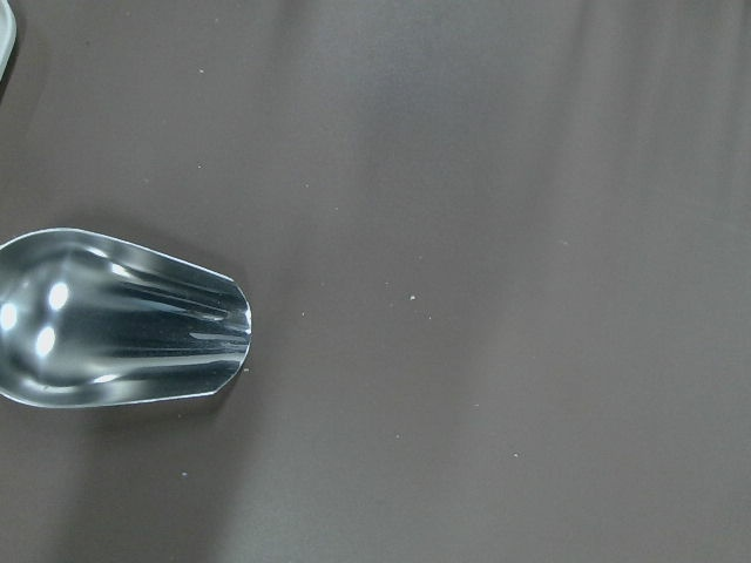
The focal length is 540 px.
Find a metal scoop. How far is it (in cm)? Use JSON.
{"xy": [110, 321], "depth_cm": 31.6}
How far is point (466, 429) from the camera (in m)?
0.35
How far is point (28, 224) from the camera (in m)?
0.34
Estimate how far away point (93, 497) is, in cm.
32.5
